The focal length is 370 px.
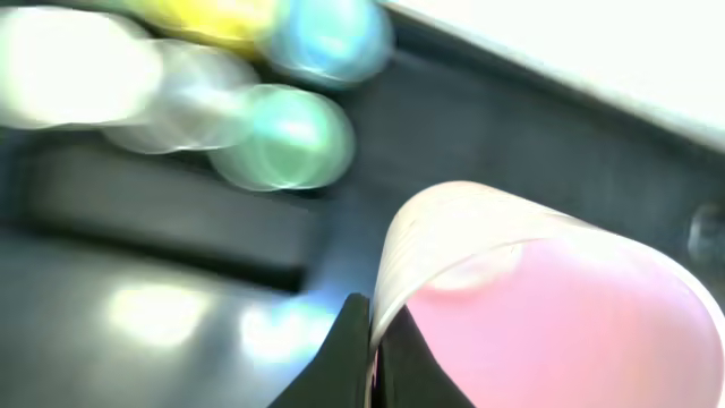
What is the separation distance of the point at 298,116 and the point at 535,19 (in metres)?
0.252

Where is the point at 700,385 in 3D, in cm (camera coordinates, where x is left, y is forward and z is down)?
(-9.2, 9.7, 4.8)

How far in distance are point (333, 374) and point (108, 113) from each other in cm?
27.1

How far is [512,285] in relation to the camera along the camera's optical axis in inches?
5.62

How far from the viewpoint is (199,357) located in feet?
1.142

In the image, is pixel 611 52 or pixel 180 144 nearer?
pixel 180 144

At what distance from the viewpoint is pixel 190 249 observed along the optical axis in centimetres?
34.5

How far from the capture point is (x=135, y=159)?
1.091 ft

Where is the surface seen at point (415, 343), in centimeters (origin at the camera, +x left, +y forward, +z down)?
(-1.2, 7.2, 2.7)

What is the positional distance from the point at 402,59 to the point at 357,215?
16.8cm

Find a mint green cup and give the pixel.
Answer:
(288, 138)

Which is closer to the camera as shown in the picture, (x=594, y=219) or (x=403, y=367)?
(x=403, y=367)

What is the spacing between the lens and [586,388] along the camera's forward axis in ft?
0.388

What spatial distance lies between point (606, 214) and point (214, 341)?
0.470 meters

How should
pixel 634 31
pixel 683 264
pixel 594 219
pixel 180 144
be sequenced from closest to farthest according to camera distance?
pixel 180 144, pixel 634 31, pixel 594 219, pixel 683 264

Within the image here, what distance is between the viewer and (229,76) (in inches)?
11.53

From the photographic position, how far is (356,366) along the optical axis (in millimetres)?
68

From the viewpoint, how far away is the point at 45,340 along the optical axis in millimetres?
321
